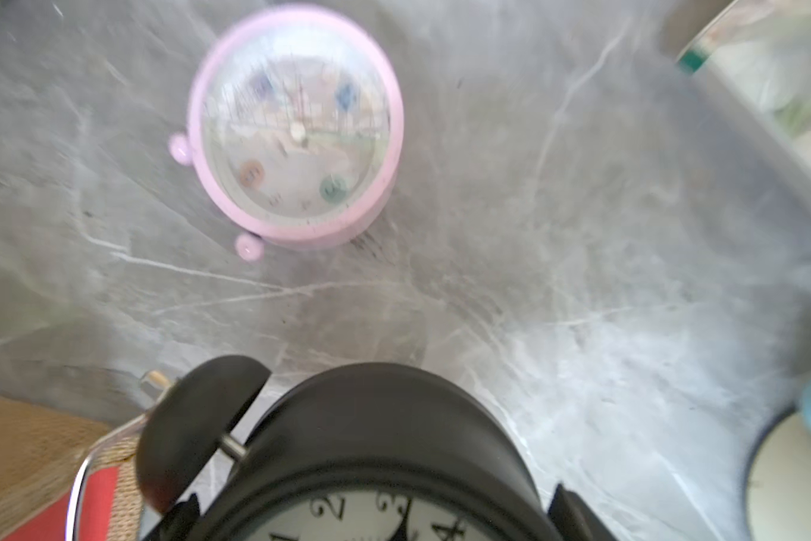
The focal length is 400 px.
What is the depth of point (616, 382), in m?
0.180
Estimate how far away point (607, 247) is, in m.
0.180
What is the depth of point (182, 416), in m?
0.085
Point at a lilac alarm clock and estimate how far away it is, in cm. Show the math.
Pixel: (293, 140)
Edges: (206, 191), (390, 66)
Span in pixels = sqrt((390 - 206)^2 + (191 - 66)^2) = 222 px
Actual span: about 8.3 cm
Distance from the camera = focal length * actual span / span in pixels = 400 * 8.3 / 222 = 15.0 cm
